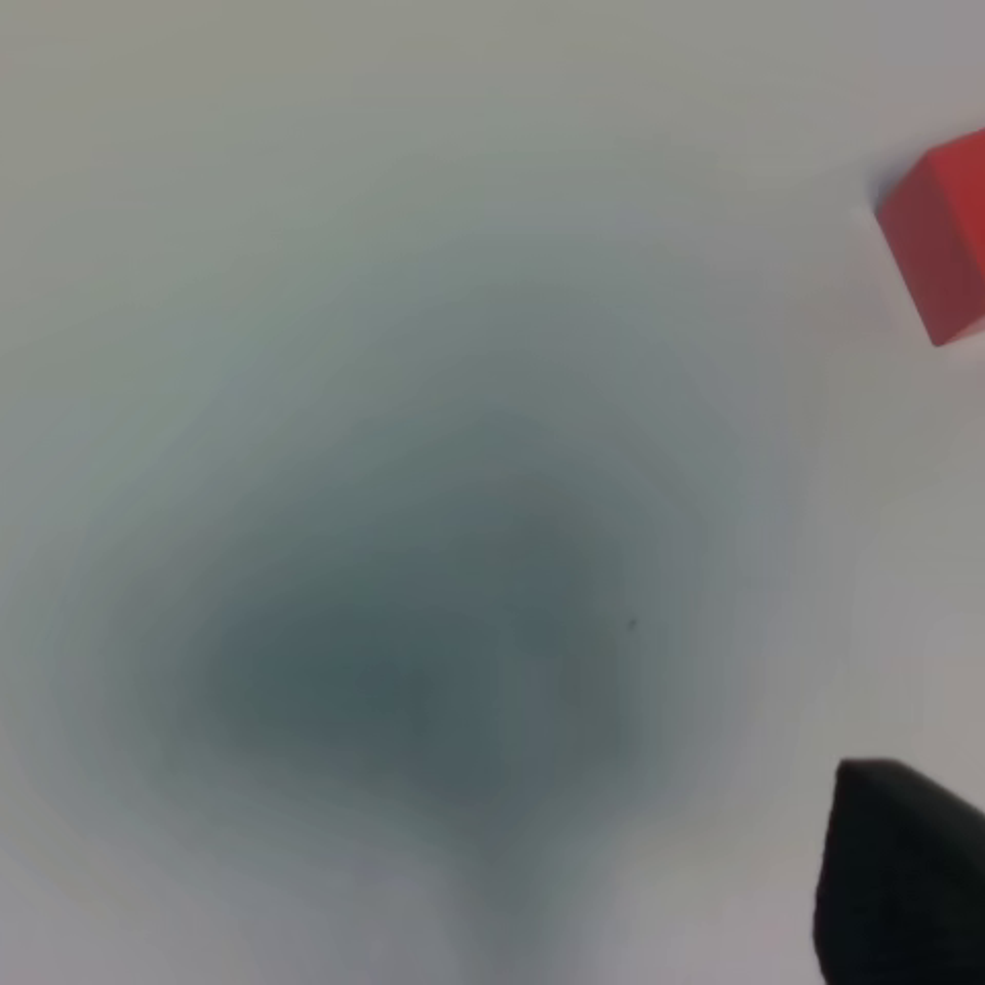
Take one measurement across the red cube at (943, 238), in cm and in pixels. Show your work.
Actual size ≈ 4.7 cm
Opposite edges: (943, 144), (943, 343)
Size in the image = 343 − 144 = 199 px
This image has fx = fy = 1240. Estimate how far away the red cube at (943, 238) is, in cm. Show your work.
Distance from the camera = focal length × actual size ÷ size in the image = 1240 × 4.7 ÷ 199 = 29.3 cm
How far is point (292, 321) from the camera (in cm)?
32.3
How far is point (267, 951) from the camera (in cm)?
29.2
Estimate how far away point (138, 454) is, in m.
0.321
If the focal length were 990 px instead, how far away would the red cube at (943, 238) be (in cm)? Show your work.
Distance from the camera = focal length × actual size ÷ size in the image = 990 × 4.7 ÷ 199 = 23.4 cm
